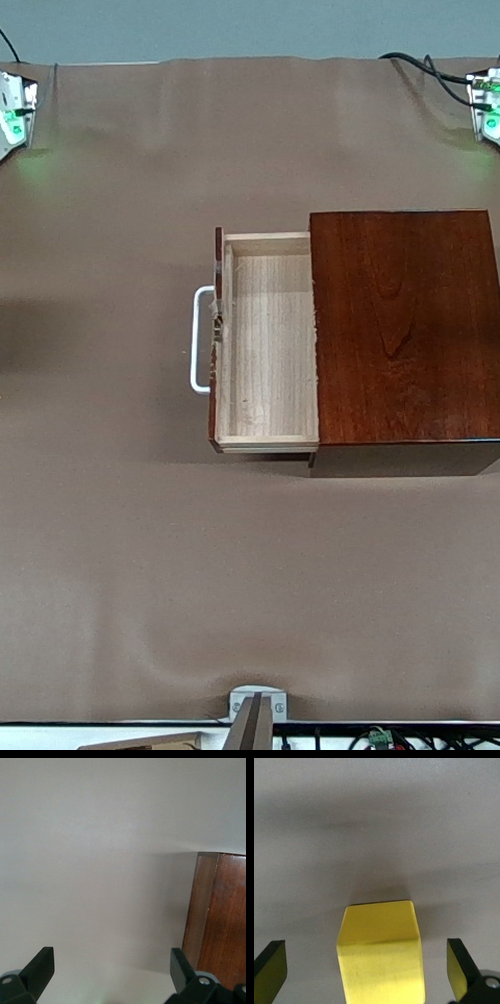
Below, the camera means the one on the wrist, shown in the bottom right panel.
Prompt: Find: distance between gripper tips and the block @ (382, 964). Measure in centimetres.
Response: 1.5 centimetres.

